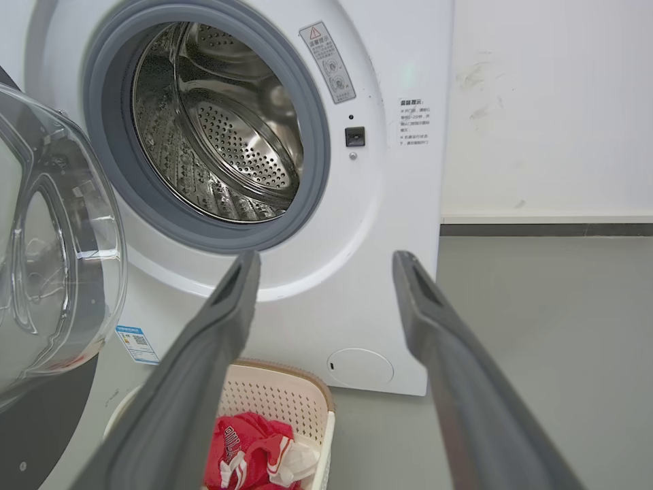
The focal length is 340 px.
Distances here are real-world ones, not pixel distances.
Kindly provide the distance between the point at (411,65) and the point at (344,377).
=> ~50.2cm
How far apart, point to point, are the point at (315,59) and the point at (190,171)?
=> Estimated: 50.5cm.
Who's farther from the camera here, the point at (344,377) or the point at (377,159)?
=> That's the point at (344,377).
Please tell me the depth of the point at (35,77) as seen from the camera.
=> Depth: 42.2cm.
